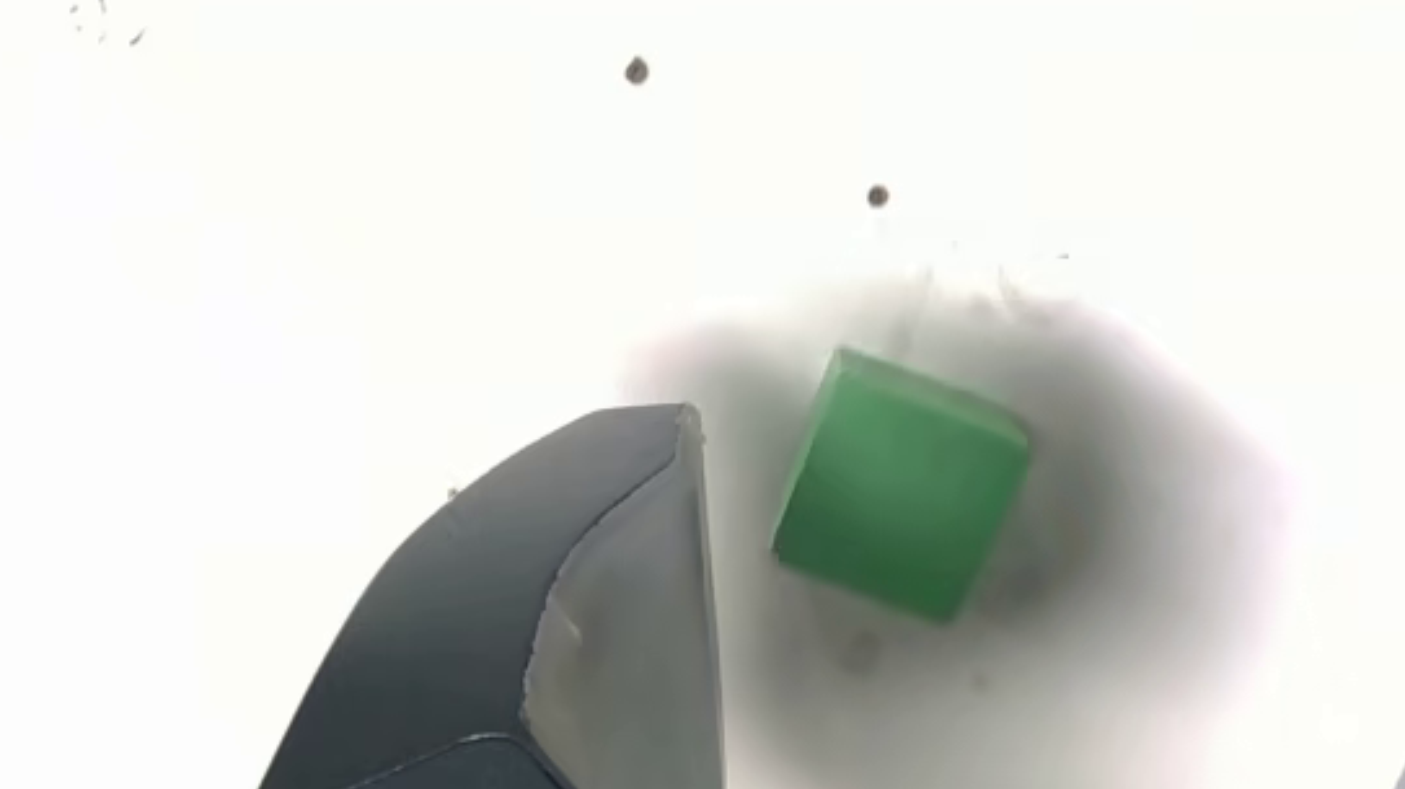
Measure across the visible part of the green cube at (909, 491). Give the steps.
Physical size ≈ 4.1 cm
Opposite edges: (805, 452), (999, 525)
Size in pixels = √((999 − 805)² + (525 − 452)²) = 207 px
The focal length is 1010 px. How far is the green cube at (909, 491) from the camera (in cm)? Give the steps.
Depth = focal length × physical size ÷ size in pixels = 1010 × 4.1 ÷ 207 = 20.0 cm
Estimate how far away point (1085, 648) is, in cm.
24.3
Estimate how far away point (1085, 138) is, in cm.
21.0
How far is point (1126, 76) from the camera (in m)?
0.205
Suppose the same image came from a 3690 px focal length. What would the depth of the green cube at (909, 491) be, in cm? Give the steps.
Depth = focal length × physical size ÷ size in pixels = 3690 × 4.1 ÷ 207 = 73.1 cm
